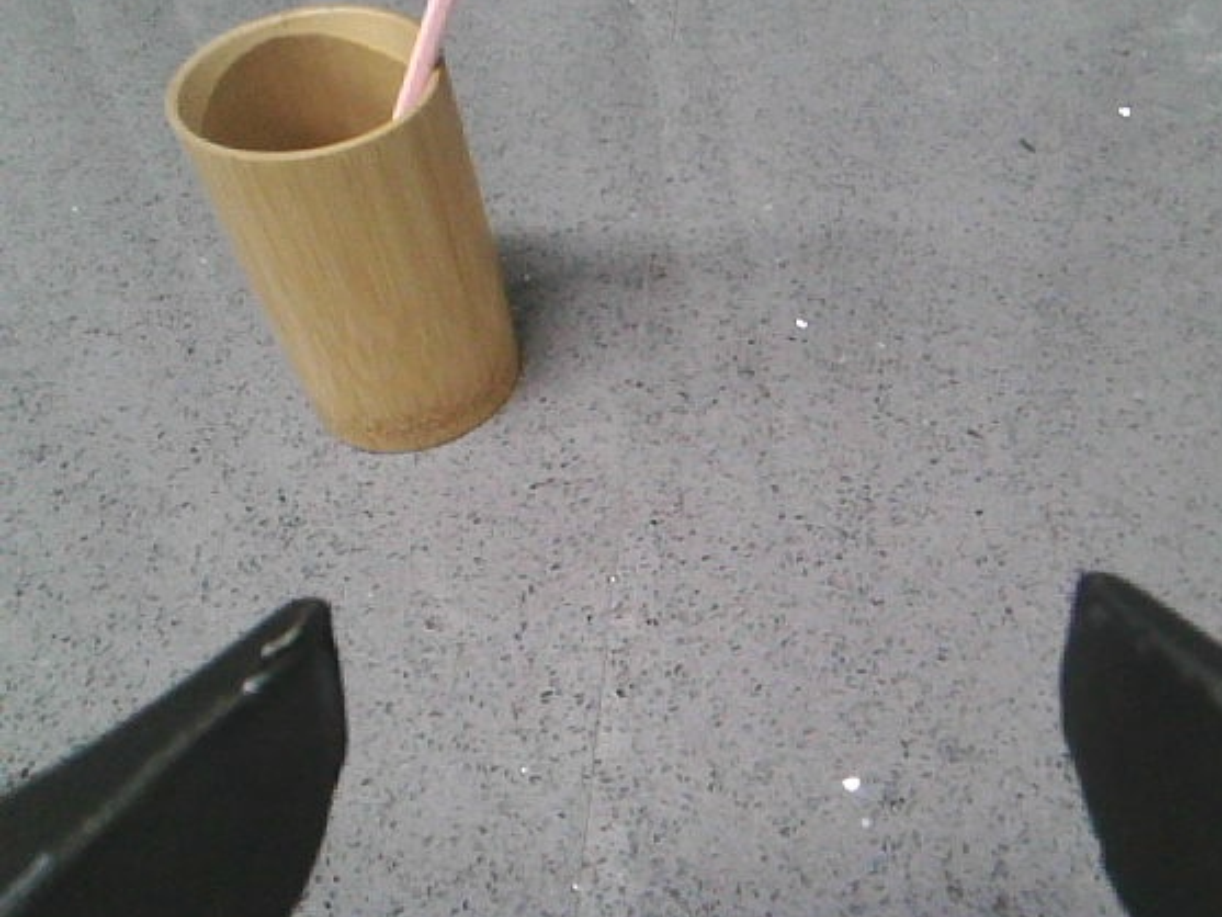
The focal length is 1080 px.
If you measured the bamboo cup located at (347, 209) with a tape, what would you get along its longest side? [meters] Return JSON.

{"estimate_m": 0.146}

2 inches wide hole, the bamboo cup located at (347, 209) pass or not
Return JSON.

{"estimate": false}

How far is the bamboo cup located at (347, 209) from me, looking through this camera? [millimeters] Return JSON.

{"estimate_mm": 302}

